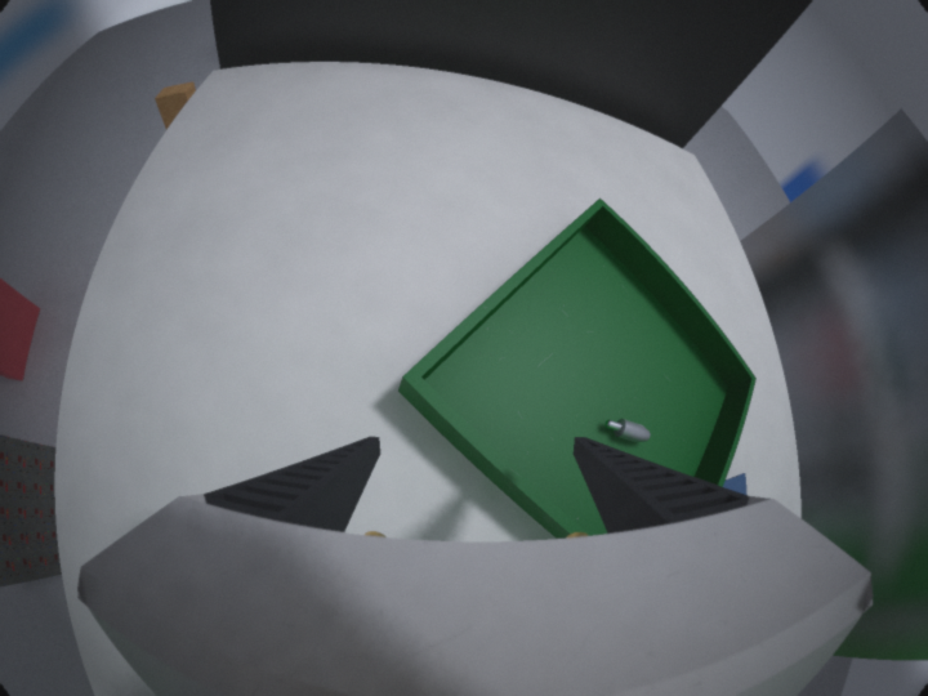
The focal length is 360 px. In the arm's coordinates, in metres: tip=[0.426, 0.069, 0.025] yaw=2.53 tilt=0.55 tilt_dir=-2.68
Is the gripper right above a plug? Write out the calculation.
Plug: pixel (628, 429)
Going straight down, the gripper lands at: (447, 454)
Offset right in the picture ~ 0.111 m
Offset up in the picture ~ 0.012 m
Picture right, in the arm's axes = (cos(yaw), sin(yaw)) = (cos(2.53), sin(2.53)) = (-0.819, 0.574)
Picture up, in the arm's axes = (-sin(yaw), cos(yaw)) = (-0.574, -0.819)
Move = offset right * picture right + offset up * picture up = 0.111 * (-0.819, 0.574) + 0.012 * (-0.574, -0.819) = (-0.098, 0.054) m
Goal = tip + move = (0.426, 0.069) + (-0.098, 0.054) = (0.328, 0.123) m
Length of the move = sqrt((-0.098)**2 + 0.054**2) = 0.112 m
Lined up (within 0.02 m)? 0.112 >= 0.02, so no
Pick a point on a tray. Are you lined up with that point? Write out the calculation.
Tray: pixel (584, 373)
Going straight down, the gripper lands at: (447, 454)
Offset right in the picture ~ 0.089 m
Offset up in the picture ~ 0.051 m
Picture right, in the arm's axes = (cos(yaw), sin(yaw)) = (cos(2.53), sin(2.53)) = (-0.819, 0.574)
Picture up, in the arm's axes = (-sin(yaw), cos(yaw)) = (-0.574, -0.819)
Move = offset right * picture right + offset up * picture up = 0.089 * (-0.819, 0.574) + 0.051 * (-0.574, -0.819) = (-0.102, 0.009) m
Goal = tip + move = (0.426, 0.069) + (-0.102, 0.009) = (0.324, 0.078) m
Length of the move = sqrt((-0.102)**2 + 0.009**2) = 0.102 m
Lined up (within 0.02 m)? 0.102 >= 0.02, so no
